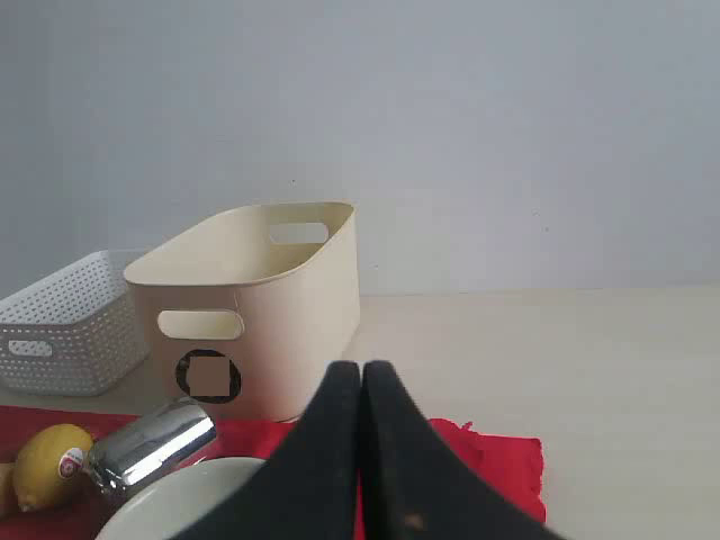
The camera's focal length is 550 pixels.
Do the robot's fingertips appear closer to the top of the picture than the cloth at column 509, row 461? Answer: Yes.
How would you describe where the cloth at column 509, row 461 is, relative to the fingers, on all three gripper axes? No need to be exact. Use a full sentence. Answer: Expressed in the hand's own frame, the displacement to the cloth is 108 mm to the right, 203 mm down and 210 mm forward.
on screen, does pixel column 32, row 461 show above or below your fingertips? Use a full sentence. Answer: In the 2D image, pixel column 32, row 461 is below the fingertips.
